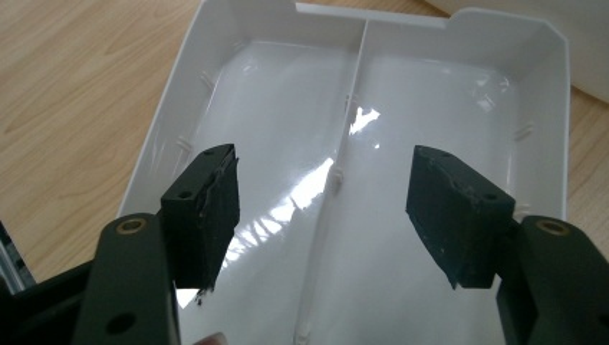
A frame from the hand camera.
1. What's the distance to the spot at column 79, row 118 from the camera position in inches?
7.4 inches
2. Which of the tray at column 552, row 108 and the spot at column 236, row 109 is at the greater distance from the camera?
The spot at column 236, row 109
3. Guess how far the spot at column 315, row 210 is from the lens. Report lengths in inches.
6.2 inches
